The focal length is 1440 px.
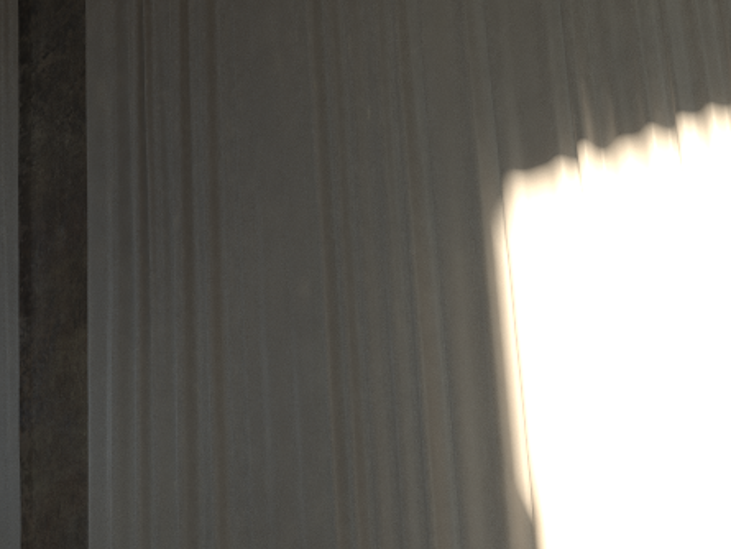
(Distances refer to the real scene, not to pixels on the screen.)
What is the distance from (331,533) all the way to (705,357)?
2912 mm

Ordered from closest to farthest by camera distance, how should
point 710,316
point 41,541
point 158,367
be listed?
point 710,316
point 158,367
point 41,541

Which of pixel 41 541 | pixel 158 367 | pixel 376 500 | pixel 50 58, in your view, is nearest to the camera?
pixel 376 500

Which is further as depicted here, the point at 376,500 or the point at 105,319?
the point at 105,319

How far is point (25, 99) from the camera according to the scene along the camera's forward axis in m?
13.2

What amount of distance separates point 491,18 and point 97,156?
13.2 ft

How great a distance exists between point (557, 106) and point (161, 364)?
149 inches

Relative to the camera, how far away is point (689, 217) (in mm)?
8213

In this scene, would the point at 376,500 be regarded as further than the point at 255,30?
No

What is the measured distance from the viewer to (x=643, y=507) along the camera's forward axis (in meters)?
8.10

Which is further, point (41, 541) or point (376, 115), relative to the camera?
point (41, 541)

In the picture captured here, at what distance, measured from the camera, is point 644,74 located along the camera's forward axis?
859cm

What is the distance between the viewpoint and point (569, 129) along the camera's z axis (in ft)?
29.4

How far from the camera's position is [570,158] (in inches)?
350

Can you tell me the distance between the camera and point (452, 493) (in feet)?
29.6

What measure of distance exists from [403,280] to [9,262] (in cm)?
451

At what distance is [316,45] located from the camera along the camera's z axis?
10491 millimetres

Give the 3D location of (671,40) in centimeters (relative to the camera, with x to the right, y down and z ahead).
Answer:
(179, -137, 852)

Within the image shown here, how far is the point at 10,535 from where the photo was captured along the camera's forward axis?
38.9ft

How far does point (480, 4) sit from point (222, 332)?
119 inches

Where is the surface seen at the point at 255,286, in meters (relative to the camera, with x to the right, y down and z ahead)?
(-0.80, 0.09, 10.47)

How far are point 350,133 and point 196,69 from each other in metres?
1.85

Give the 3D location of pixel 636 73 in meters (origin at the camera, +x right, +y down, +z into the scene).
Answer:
(1.61, -1.19, 8.65)
